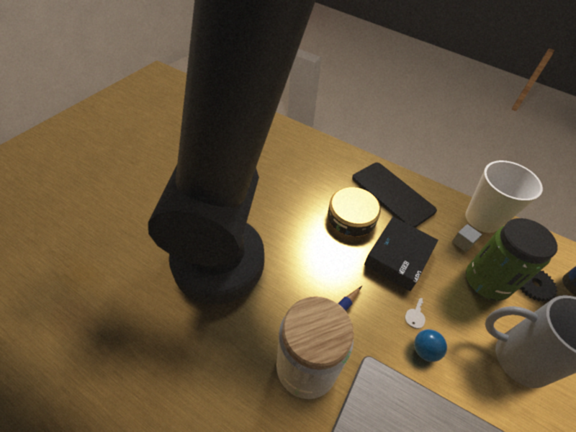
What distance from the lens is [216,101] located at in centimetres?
27.7

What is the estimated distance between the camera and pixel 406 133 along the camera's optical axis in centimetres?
223.2

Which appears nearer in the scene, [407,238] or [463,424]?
[463,424]

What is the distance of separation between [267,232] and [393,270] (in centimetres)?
20.5

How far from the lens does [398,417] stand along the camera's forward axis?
0.42 m

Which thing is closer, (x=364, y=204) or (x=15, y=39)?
(x=364, y=204)

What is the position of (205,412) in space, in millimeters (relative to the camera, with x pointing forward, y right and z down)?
(421, -97, 230)

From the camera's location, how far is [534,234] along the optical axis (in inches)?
18.21

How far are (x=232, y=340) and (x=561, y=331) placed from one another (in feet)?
1.38

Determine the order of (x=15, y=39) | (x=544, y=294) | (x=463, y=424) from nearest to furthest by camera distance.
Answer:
(x=463, y=424) < (x=544, y=294) < (x=15, y=39)

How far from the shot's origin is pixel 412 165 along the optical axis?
2.05m

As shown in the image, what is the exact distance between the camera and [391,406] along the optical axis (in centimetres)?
42.4

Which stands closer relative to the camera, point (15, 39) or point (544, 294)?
point (544, 294)

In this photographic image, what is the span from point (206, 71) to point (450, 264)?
47.5cm

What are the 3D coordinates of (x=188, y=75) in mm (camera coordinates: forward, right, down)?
(288, -80, -113)

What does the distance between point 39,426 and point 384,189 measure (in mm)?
592

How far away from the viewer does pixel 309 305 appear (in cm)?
37.4

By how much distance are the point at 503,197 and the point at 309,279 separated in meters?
0.31

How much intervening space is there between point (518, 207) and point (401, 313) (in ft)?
0.80

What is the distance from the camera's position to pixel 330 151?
0.72 metres

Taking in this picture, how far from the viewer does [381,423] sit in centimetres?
41.2

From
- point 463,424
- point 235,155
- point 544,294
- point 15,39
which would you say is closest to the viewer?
point 235,155

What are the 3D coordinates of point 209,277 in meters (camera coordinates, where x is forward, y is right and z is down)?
(0.493, -0.108, 0.085)
